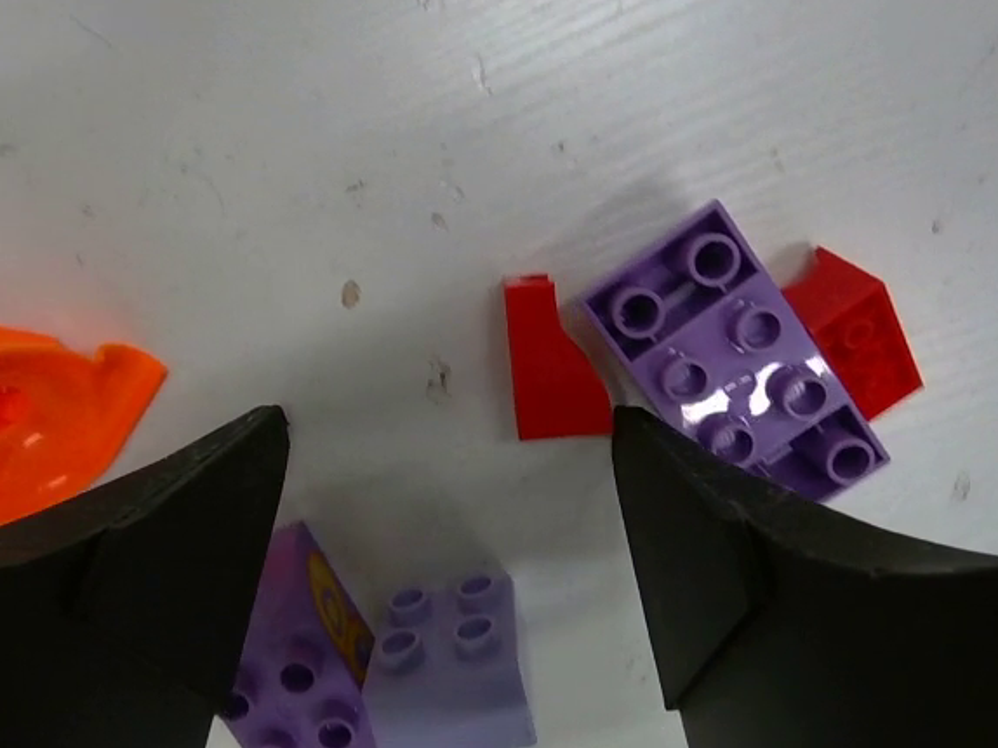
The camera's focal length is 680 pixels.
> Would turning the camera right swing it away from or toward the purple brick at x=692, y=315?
toward
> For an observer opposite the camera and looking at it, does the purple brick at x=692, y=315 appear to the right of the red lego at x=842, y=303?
yes
